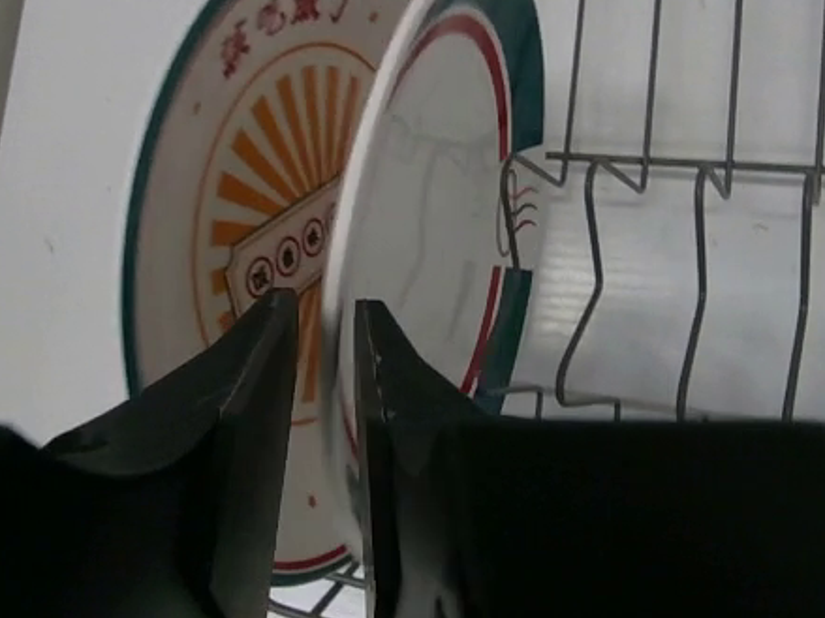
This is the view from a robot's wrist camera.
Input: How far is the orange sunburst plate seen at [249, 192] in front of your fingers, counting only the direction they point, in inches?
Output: Roughly 2.2 in ahead of the tips.
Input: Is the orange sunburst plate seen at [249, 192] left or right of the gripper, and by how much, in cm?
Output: Close to 2.3 cm to the left.
